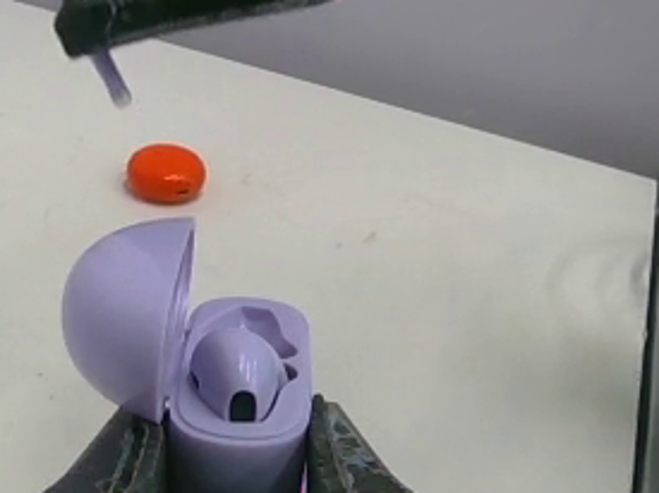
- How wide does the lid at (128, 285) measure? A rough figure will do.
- I'd estimate 2 centimeters.
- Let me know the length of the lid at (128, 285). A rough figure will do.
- 3 centimeters or so.
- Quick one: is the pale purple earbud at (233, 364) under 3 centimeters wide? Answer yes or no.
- yes
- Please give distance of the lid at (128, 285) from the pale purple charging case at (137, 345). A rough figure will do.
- roughly 1 centimeter
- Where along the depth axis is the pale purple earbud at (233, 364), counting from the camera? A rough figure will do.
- 13 centimeters, roughly.
